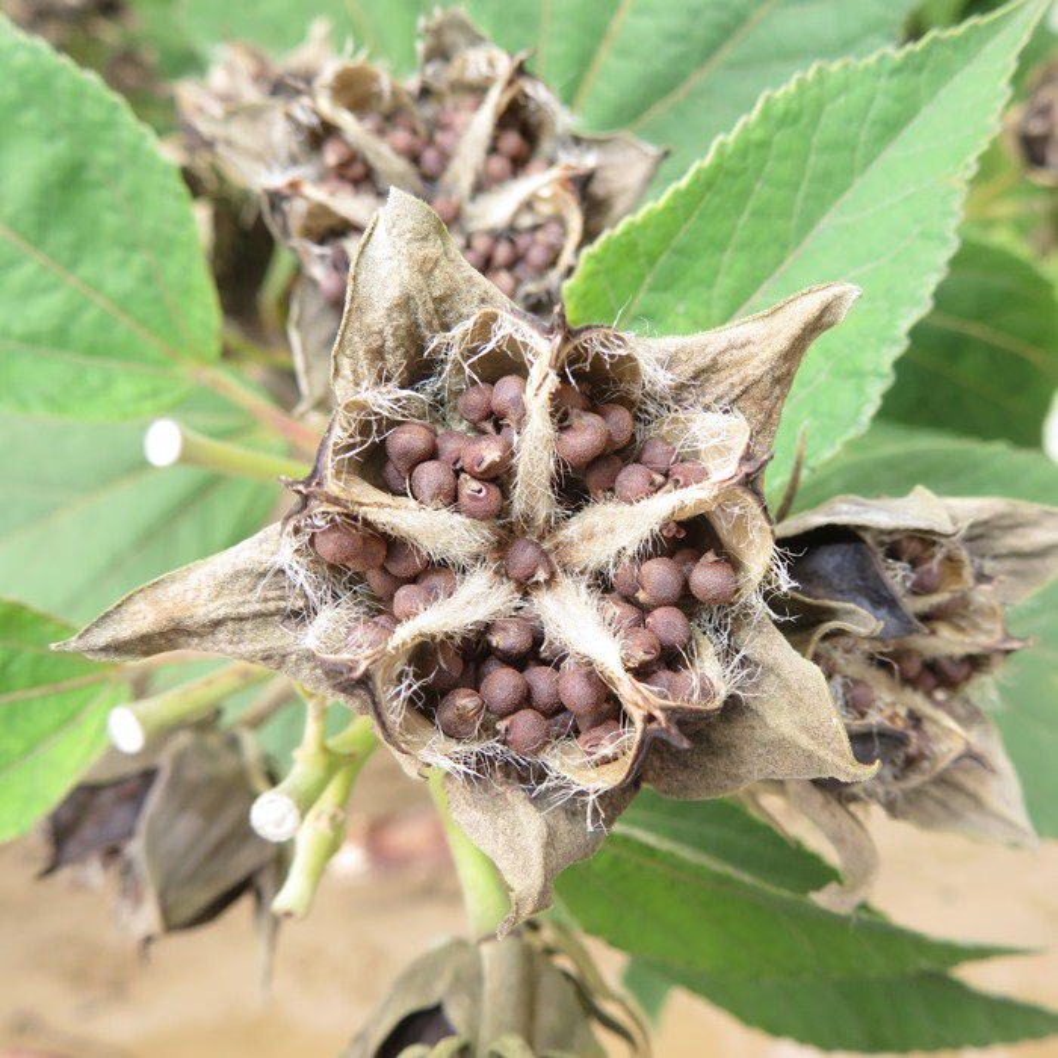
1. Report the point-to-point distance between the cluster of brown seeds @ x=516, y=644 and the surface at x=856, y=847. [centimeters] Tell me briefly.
Just about 3.1 centimetres.
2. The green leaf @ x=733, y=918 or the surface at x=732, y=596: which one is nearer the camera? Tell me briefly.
The surface at x=732, y=596, I think.
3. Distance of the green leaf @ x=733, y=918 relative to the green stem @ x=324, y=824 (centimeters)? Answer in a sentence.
I'd say 4.6 centimetres.
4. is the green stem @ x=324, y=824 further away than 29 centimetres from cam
no
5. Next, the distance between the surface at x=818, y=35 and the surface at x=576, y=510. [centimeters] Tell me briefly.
Best guess: 8.2 centimetres.
